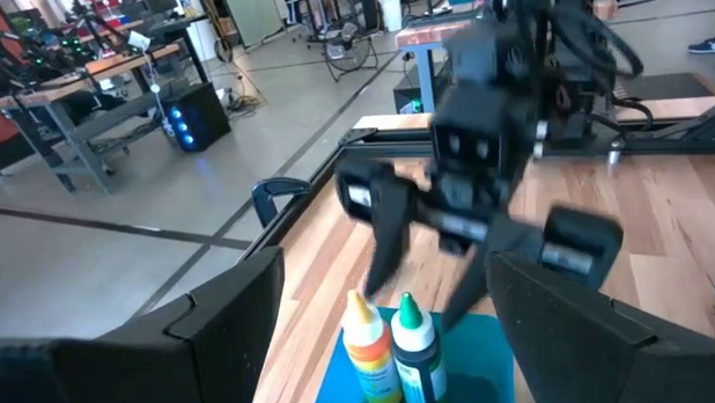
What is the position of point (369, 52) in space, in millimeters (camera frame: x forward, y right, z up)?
(4699, 152, 1863)

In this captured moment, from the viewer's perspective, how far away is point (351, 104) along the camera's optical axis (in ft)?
11.640

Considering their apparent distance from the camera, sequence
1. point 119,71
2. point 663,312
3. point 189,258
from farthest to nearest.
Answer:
point 119,71
point 189,258
point 663,312

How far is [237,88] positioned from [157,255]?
109.10 inches

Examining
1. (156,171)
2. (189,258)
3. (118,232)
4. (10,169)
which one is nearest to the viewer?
(189,258)

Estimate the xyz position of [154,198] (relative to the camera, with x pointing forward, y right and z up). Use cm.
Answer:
(278.2, -151.1, 2.1)

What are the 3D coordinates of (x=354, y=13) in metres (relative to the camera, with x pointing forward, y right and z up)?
(4.942, -0.039, 2.483)

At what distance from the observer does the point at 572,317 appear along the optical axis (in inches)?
2.85

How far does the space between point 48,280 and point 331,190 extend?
2.398 m

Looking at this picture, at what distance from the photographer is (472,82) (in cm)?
23.0

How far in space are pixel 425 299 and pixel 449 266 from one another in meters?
0.052

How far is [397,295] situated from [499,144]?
0.743 feet

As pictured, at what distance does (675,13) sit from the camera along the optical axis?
3.680 m

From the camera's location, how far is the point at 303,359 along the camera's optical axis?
355 mm

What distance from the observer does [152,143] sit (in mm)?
3931

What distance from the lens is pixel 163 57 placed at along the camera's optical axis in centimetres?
333.5

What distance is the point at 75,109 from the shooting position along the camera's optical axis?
2.939 meters

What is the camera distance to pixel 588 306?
71 millimetres

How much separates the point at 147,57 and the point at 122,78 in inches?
14.95

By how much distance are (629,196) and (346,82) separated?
3.947m

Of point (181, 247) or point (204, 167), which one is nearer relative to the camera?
point (181, 247)

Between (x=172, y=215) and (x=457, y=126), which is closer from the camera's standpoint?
(x=457, y=126)

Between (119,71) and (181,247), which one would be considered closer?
(181,247)
